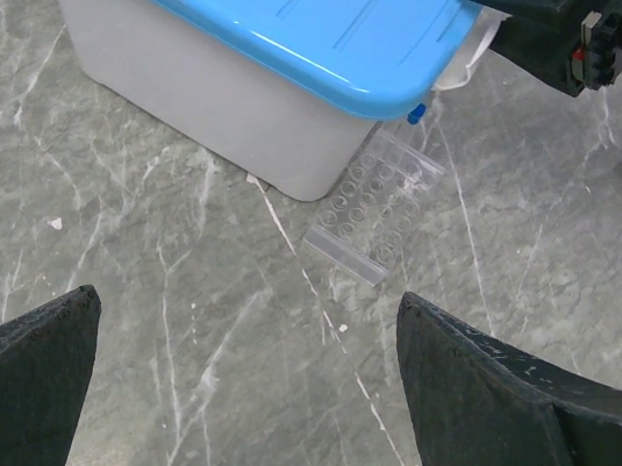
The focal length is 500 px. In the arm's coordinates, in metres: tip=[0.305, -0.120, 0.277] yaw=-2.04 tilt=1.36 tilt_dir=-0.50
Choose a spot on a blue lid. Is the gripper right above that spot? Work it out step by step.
Blue lid: at (354, 22)
Spot straight below the gripper: (203, 418)
Gap right in the image: about 0.070 m
Gap up in the image: about 0.220 m
Image right, in the arm's axes = (cos(yaw), sin(yaw)) = (cos(-2.04), sin(-2.04)) = (-0.452, -0.892)
Image up, in the arm's axes = (-sin(yaw), cos(yaw)) = (0.892, -0.452)
Move = gap right * image right + gap up * image up = 0.070 * (-0.452, -0.892) + 0.220 * (0.892, -0.452) = (0.165, -0.162) m
New position = tip + move = (0.305, -0.120) + (0.165, -0.162) = (0.470, -0.282) m
Length of the move = sqrt(0.165^2 + (-0.162)^2) = 0.231 m
Lined up (within 0.02 m)? 0.231 >= 0.02, so no
